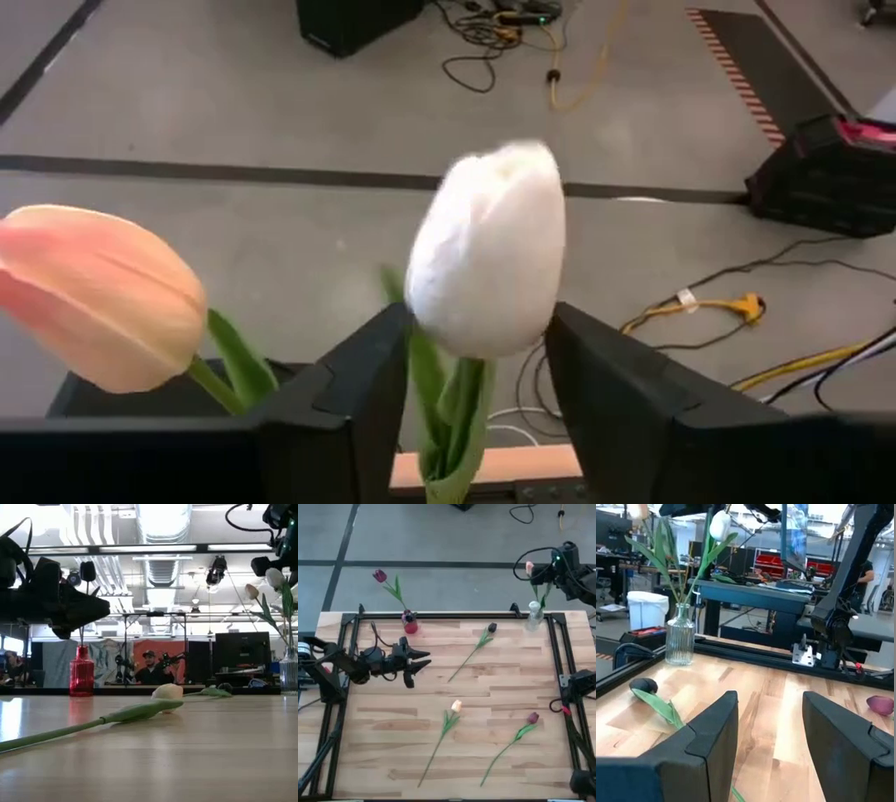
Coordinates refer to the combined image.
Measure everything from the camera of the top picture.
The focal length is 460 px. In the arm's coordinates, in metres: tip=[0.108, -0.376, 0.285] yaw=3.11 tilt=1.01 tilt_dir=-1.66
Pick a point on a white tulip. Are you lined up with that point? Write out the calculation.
White tulip: at (490, 259)
Going straight down, the gripper lands at: (489, 324)
Offset right in the picture ≈ -0.004 m
Offset up in the picture ≈ 0.002 m
Picture right, in the arm's axes = (cos(yaw), sin(yaw)) = (cos(3.11), sin(3.11)) = (-1.000, 0.032)
Picture up, in the arm's axes = (-sin(yaw), cos(yaw)) = (-0.032, -1.000)
Move = offset right × picture right + offset up × picture up = -0.004 × (-1.000, 0.032) + 0.002 × (-0.032, -1.000) = (0.004, -0.002) m
Target = tip + move = (0.108, -0.376) + (0.004, -0.002) = (0.112, -0.378) m
Distance to move = √(0.004² + (-0.002)²) = 0.004 m
Lined up (within 0.02 m)? 0.004 < 0.02, so yes
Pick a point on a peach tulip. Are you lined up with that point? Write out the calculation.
Peach tulip: at (98, 294)
Going straight down, the gripper lands at: (489, 324)
Offset right in the picture ≈ -0.085 m
Offset up in the picture ≈ -0.003 m
Picture right, in the arm's axes = (cos(yaw), sin(yaw)) = (cos(3.11), sin(3.11)) = (-1.000, 0.032)
Picture up, in the arm's axes = (-sin(yaw), cos(yaw)) = (-0.032, -1.000)
Move = offset right × picture right + offset up × picture up = -0.085 × (-1.000, 0.032) + (-0.003) × (-0.032, -1.000) = (0.085, 0.000) m
Target = tip + move = (0.108, -0.376) + (0.085, 0.000) = (0.193, -0.376) m
Distance to move = √(0.085² + 0.000²) = 0.085 m
Lined up (within 0.02 m)? 0.085 ≥ 0.02, so no
